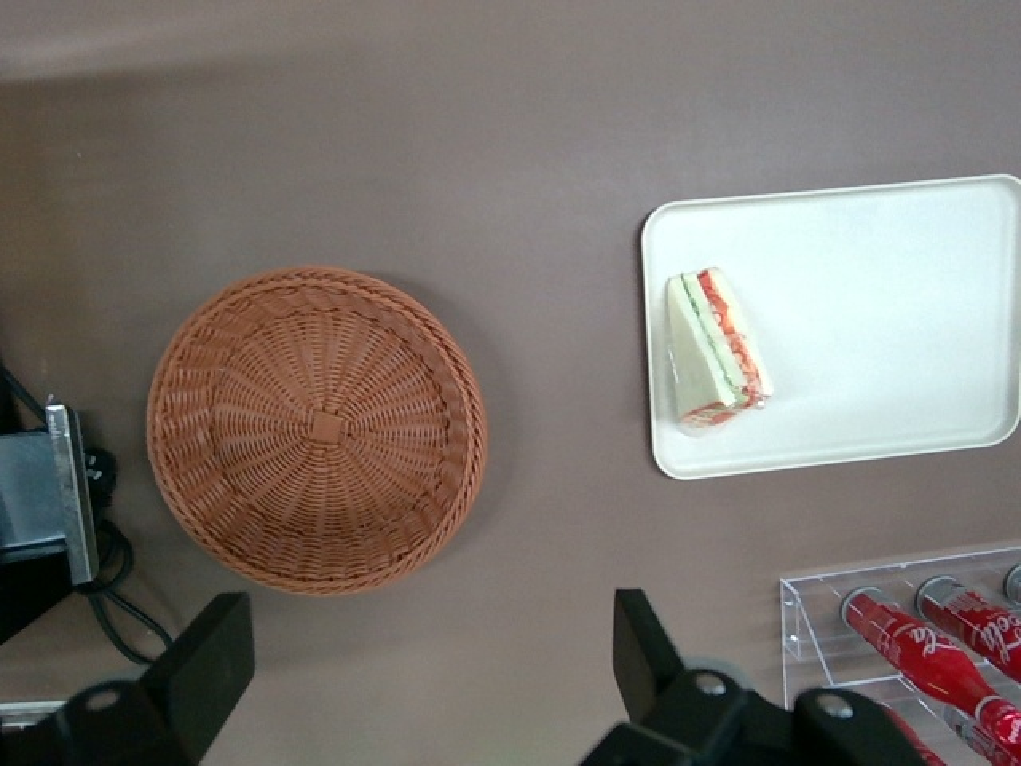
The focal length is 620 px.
Operator: Turning the image 90 degrees counterclockwise, in which half would the sandwich land, top or bottom?
Robot: top
Operator: Would the basket at 316,415 have to move leftward in the picture to reach its centre?
Robot: no
